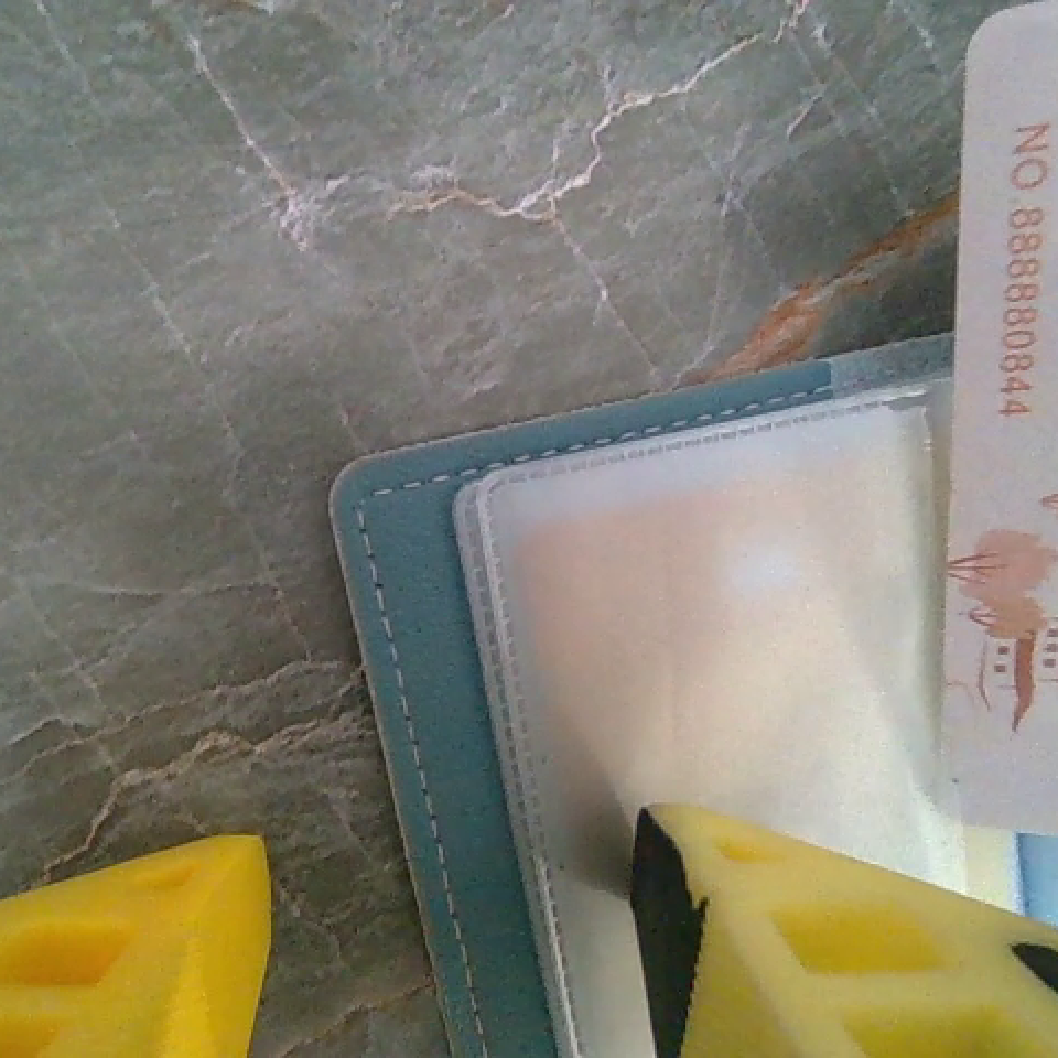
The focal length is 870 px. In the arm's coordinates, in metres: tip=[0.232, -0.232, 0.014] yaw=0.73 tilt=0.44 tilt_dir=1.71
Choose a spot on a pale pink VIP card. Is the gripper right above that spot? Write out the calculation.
Pale pink VIP card: at (1048, 717)
Where the gripper would land: (438, 834)
Offset right in the picture ≈ 0.064 m
Offset up in the picture ≈ 0.013 m
Picture right, in the arm's axes = (cos(yaw), sin(yaw)) = (cos(0.73), sin(0.73)) = (0.745, 0.667)
Picture up, in the arm's axes = (-sin(yaw), cos(yaw)) = (-0.667, 0.745)
Move = offset right * picture right + offset up * picture up = 0.064 * (0.745, 0.667) + 0.013 * (-0.667, 0.745) = (0.039, 0.052) m
New position = tip + move = (0.232, -0.232) + (0.039, 0.052) = (0.271, -0.180) m
Length of the move = sqrt(0.039^2 + 0.052^2) = 0.065 m
Lined up (within 0.02 m)? 0.065 >= 0.02, so no
